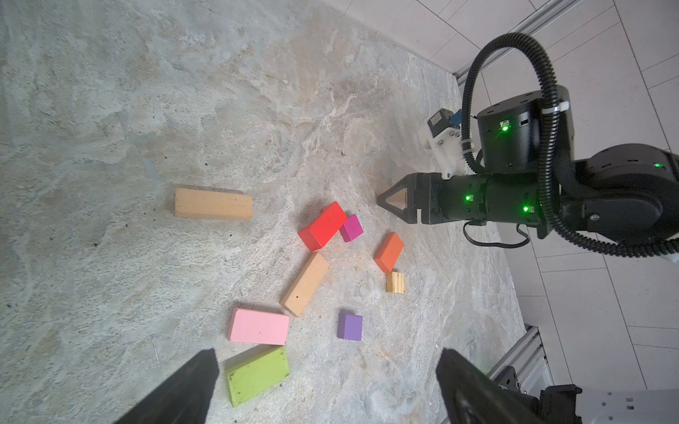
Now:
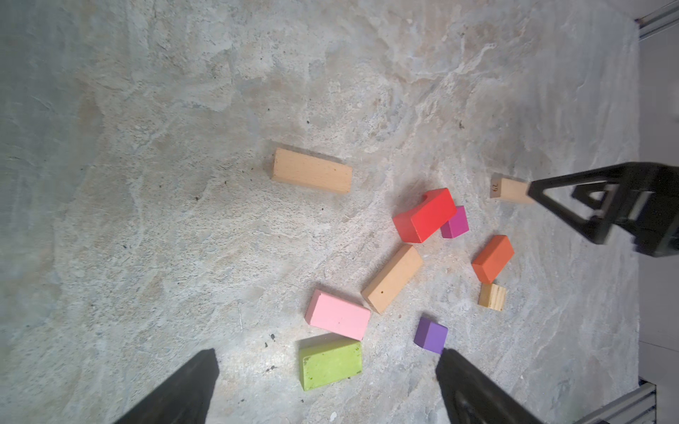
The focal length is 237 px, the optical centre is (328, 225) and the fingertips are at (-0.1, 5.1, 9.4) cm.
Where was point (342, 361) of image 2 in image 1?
[268, 369]
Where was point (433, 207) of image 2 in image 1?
[327, 218]
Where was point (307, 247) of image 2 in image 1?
[220, 271]
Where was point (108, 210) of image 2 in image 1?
out of view
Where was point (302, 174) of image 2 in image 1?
[204, 207]
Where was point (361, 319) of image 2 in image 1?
[282, 324]
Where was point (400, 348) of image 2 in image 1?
[326, 345]
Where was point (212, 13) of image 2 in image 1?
[99, 84]
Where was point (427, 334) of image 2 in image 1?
[345, 325]
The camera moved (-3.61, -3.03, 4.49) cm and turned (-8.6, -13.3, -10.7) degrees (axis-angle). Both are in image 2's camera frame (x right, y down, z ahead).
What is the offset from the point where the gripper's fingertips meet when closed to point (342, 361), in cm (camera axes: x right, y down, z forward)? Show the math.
In image 1: (268, 369)
Lens distortion: small
Corrected for the turn = (268, 369) rotated by (8.6, 13.3, 10.7) degrees = (307, 313)
Parallax in y = 313 − 361 = -48 px
Pixels from centre = 313 − 225 = 88 px
Depth = (focal length × move down − pixels from centre × move ahead) ÷ parallax = (237 × (-3.03) − 88 × 4.49) ÷ (-48) = (-718.11 − 395.12) ÷ (-48) = -1113.23 ÷ (-48) = 23.2 cm
Right of the camera ≈ 1.4 cm
Down from the camera ≈ 12.5 cm
Offset = (right, down, depth) − fingertips = (1.4, 12.5, 23.2) − (-0.1, 5.1, 9.4) = (1.5, 7.4, 13.8) cm
Between the fingers? no
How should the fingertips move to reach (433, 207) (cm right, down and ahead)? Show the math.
In image 1: (327, 218)
Lens distortion: small
Corrected for the turn = (327, 218) rotated by (8.6, 13.3, 10.7) degrees = (388, 187)
Parallax in x = 388 − 433 = -45 px
Pixels from centre = 388 − 328 = 60 px
Depth = (focal length × move right − pixels from centre × move ahead) ÷ parallax = (237 × (-3.61) − 60 × 4.49) ÷ (-45) = (-855.57 − 269.4) ÷ (-45) = -1124.97 ÷ (-45) = 25.0 cm
Right of the camera ≈ 11.1 cm
Down from the camera ≈ -1.7 cm
Offset = (right, down, depth) − fingertips = (11.1, -1.7, 25.0) − (-0.1, 5.1, 9.4) = (11.2, -6.8, 15.6) cm
Between the fingers? no
